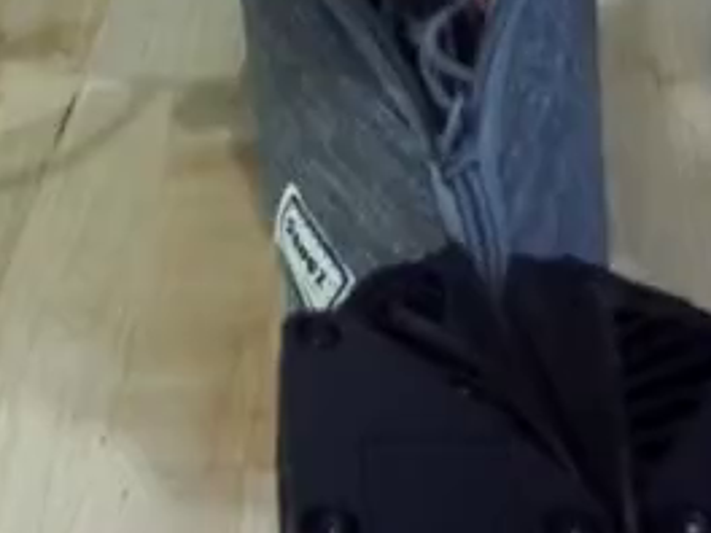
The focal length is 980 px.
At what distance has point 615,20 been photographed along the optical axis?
359 mm

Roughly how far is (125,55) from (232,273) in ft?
0.392

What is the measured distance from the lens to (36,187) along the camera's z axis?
33.7 cm

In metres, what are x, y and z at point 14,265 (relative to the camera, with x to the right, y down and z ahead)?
(-0.113, 0.000, 0.318)

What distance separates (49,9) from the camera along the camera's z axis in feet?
1.296

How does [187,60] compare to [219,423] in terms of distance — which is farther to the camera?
[187,60]

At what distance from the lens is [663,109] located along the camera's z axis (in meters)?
0.332

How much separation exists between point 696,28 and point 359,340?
10.10 inches

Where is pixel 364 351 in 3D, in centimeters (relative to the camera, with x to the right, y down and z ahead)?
(0.1, 1.2, 14.2)

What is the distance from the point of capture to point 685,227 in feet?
0.996

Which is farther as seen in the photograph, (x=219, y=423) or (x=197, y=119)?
(x=197, y=119)

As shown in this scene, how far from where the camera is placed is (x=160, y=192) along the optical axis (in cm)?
33.0

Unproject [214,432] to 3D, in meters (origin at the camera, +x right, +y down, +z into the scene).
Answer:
(-0.040, 0.046, 0.277)

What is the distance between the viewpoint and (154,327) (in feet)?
0.981

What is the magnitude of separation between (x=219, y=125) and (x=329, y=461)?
0.242 m

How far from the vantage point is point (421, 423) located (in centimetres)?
12.8

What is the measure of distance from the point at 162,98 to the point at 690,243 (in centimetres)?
18.8

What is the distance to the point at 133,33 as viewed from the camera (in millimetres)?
382

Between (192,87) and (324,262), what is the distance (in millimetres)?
164

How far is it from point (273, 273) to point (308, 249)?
8.6cm
